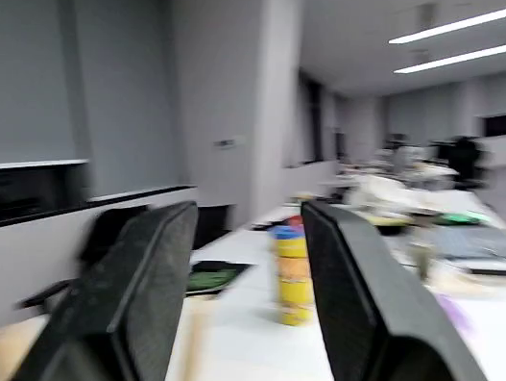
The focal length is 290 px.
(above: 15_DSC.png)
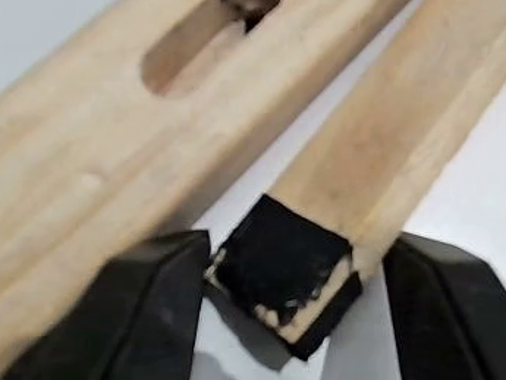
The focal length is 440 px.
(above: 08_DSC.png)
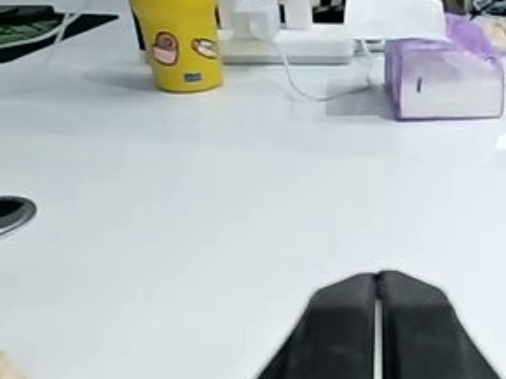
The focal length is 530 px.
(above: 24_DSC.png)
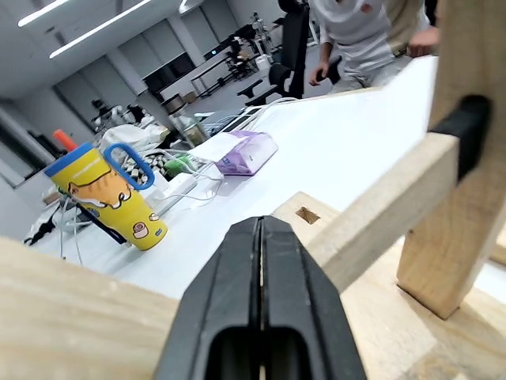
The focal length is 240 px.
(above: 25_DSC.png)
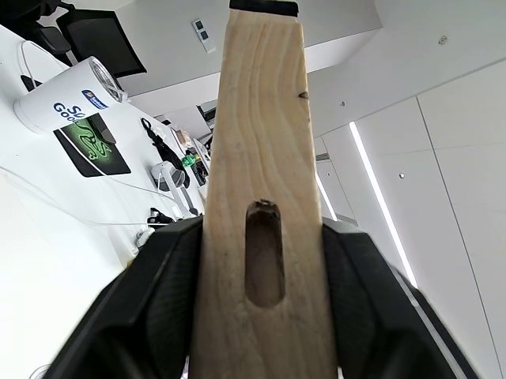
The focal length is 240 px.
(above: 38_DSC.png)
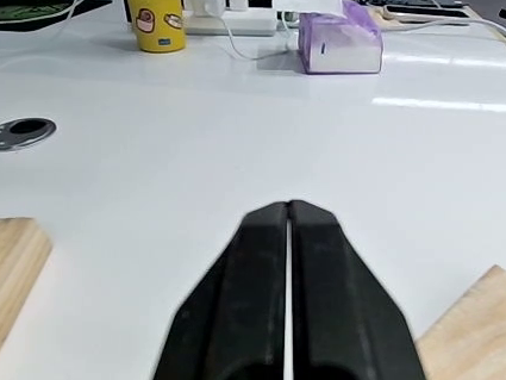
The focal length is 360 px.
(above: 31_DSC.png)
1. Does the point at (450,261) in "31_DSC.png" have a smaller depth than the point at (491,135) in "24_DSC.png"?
yep
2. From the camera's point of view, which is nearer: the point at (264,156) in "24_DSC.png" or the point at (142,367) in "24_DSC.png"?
point at (142,367) in "24_DSC.png"
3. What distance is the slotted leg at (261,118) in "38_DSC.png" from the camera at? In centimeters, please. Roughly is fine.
10
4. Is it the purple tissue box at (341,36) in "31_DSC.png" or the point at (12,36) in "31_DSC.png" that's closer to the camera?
purple tissue box at (341,36) in "31_DSC.png"
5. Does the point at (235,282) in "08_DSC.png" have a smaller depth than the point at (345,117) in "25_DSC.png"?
yep
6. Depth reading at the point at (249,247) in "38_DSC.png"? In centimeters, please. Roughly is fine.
8
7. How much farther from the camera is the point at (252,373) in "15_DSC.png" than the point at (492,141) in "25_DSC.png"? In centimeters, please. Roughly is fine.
41
